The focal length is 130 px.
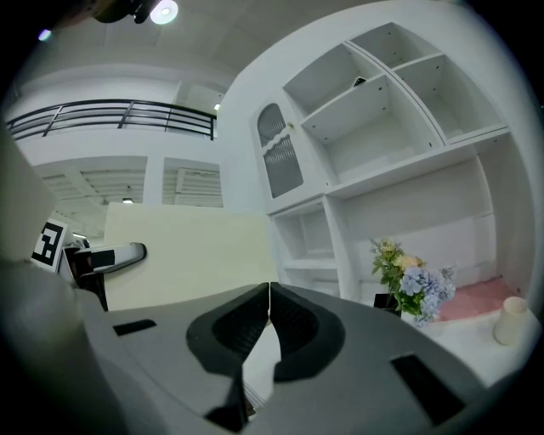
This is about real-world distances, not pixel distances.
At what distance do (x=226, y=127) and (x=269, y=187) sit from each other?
164.5cm

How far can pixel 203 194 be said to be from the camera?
9.314 feet

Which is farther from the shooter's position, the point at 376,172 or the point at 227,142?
the point at 227,142

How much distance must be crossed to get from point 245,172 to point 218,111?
181.6 cm

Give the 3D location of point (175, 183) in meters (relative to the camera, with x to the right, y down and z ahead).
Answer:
(-1.804, -0.658, 2.027)

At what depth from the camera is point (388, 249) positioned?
31.8 centimetres

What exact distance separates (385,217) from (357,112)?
0.46 metres

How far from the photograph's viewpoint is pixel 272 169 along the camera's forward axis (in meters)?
0.58

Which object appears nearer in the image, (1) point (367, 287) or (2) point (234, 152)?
(1) point (367, 287)

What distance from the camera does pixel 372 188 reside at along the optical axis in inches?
17.16

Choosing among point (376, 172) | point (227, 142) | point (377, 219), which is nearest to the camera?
point (376, 172)

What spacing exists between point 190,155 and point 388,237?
209.3 cm

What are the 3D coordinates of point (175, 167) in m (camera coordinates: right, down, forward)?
(-1.332, -0.698, 1.461)

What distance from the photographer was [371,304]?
1.494 feet

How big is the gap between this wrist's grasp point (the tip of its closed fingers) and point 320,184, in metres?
0.38

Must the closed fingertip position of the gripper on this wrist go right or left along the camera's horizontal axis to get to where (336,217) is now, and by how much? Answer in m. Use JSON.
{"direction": "right", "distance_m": 0.240}

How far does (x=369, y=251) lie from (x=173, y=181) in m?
2.81

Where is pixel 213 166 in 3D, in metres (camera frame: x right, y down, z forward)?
(-0.860, -0.759, 1.727)

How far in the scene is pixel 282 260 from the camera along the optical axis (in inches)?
22.68

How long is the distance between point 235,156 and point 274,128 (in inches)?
37.70

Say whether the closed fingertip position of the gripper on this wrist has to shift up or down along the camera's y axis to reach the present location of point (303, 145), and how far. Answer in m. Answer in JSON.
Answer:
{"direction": "up", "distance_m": 0.328}

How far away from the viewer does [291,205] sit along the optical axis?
0.50 m

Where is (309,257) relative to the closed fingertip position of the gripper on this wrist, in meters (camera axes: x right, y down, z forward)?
(0.206, 0.156, 0.537)

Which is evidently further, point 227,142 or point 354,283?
point 227,142

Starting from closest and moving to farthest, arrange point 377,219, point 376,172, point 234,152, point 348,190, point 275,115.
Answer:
point 376,172, point 348,190, point 377,219, point 275,115, point 234,152

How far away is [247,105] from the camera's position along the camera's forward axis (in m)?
1.17

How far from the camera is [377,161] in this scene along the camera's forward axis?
447mm
